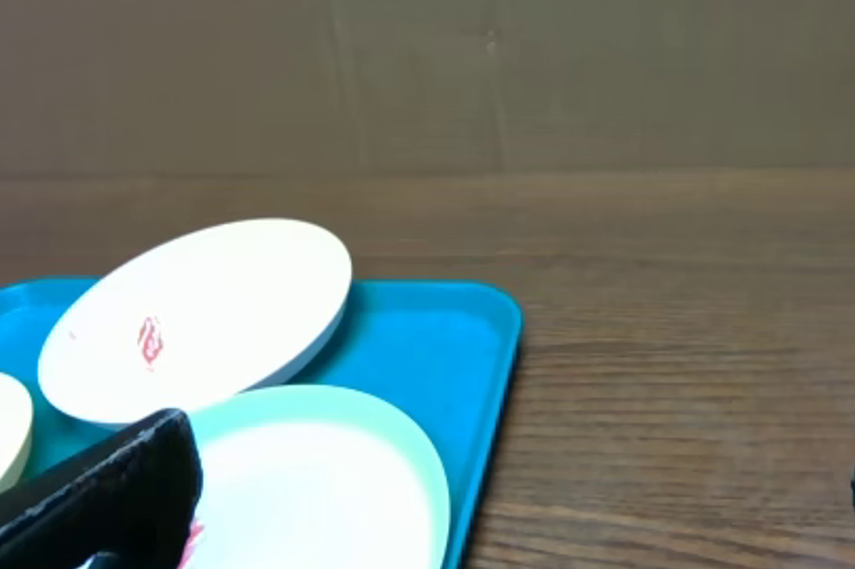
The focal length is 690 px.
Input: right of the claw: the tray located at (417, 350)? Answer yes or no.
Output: No.
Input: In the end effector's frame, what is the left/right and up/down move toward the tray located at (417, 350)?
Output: Left 6.5 cm, down 18.5 cm.
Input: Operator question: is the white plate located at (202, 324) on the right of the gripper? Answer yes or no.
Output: No.
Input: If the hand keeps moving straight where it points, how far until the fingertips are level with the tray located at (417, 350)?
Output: Roughly 26.6 cm.
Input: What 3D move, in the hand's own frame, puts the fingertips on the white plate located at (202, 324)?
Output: Left 21.1 cm, down 19.0 cm, forward 29.7 cm.
